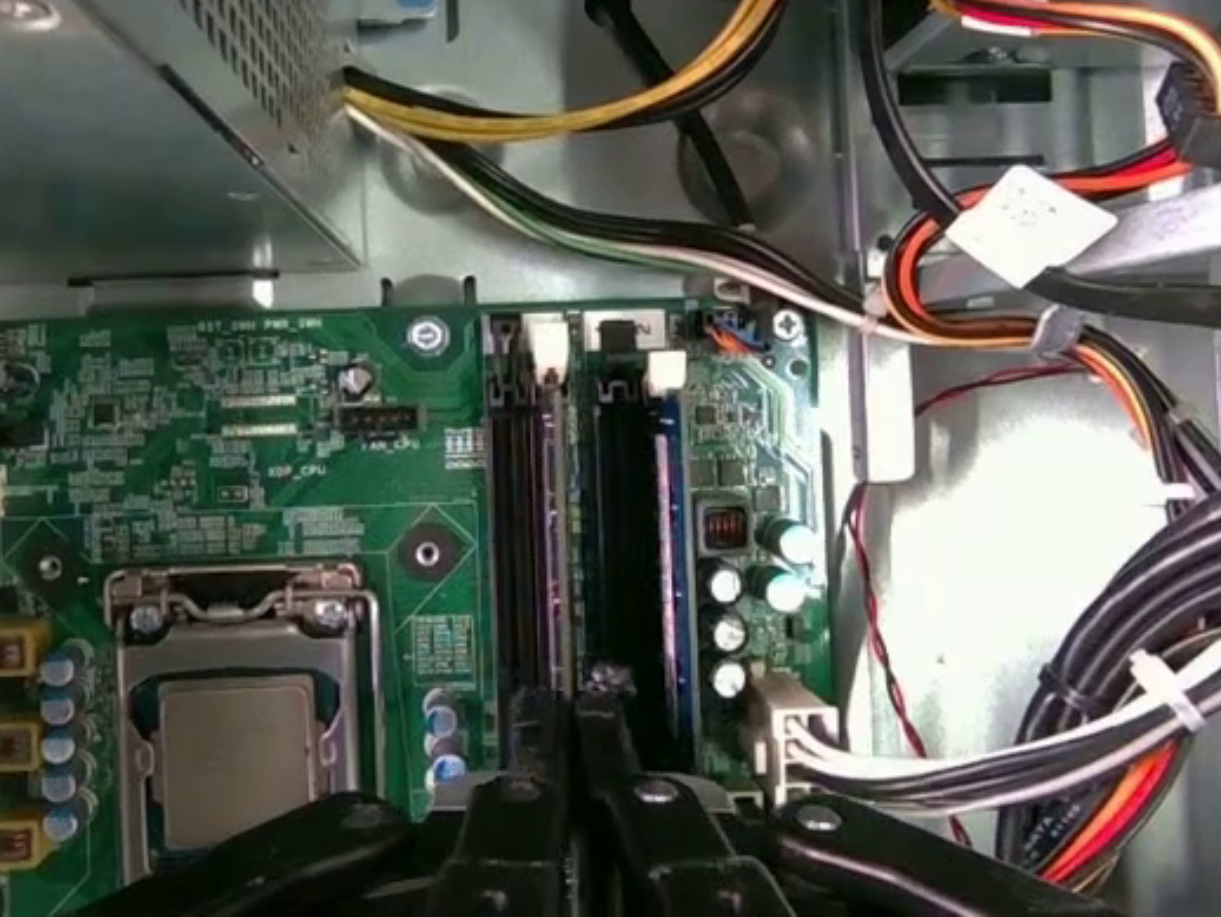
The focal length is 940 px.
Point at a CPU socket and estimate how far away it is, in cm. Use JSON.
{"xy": [236, 729], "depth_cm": 17.9}
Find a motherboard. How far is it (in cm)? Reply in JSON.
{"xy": [180, 472], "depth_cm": 18.6}
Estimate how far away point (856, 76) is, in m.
0.20
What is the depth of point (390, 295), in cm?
19.7
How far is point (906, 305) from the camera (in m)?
0.17
